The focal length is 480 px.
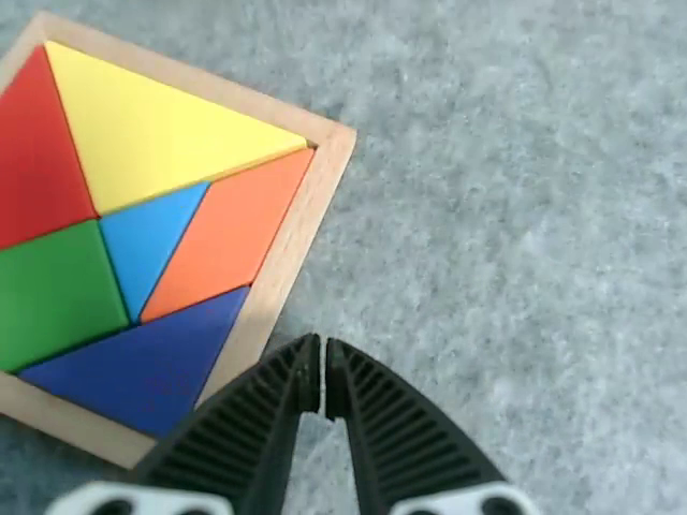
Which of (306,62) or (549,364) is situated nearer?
(549,364)

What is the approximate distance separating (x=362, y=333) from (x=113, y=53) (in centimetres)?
12.7

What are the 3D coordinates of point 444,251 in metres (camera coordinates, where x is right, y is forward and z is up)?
(0.029, 0.159, 0.002)

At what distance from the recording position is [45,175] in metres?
0.15

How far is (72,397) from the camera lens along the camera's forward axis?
132 mm

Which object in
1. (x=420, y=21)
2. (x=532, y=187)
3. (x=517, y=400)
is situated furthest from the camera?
(x=420, y=21)

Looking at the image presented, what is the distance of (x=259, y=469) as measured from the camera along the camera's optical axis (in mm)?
83

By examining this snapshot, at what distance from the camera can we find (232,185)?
0.15 m

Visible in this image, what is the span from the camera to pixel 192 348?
0.453 feet

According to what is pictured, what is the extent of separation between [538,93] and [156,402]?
0.540 feet

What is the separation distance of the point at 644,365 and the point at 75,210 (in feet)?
0.59

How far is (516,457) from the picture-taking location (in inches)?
5.59

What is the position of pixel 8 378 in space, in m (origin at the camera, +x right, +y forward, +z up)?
(-0.096, 0.133, -0.033)

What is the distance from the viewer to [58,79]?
0.524ft

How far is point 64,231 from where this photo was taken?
0.14 meters

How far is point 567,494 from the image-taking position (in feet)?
0.46

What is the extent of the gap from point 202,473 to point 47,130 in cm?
12.8

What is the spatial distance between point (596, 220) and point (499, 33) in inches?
3.21

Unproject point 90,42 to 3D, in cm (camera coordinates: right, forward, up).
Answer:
(-9.1, 16.6, 7.4)

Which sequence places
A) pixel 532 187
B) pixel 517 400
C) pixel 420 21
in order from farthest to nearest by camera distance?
pixel 420 21 > pixel 532 187 > pixel 517 400

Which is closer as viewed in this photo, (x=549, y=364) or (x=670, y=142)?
(x=549, y=364)

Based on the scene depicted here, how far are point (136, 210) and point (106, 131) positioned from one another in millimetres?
30
